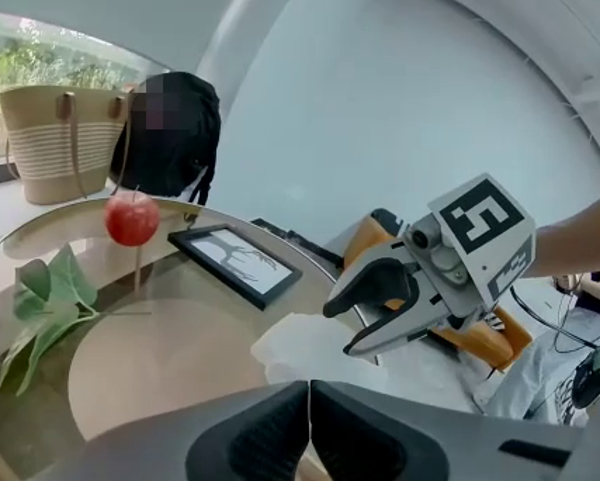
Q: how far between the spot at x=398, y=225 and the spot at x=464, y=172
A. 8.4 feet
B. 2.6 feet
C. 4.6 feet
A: B
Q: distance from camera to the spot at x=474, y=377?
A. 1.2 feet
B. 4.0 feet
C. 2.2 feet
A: B
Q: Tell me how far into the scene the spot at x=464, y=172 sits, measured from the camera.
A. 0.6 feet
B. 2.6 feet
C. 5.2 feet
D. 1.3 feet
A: C
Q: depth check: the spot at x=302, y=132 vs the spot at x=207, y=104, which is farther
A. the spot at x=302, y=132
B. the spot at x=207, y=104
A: A
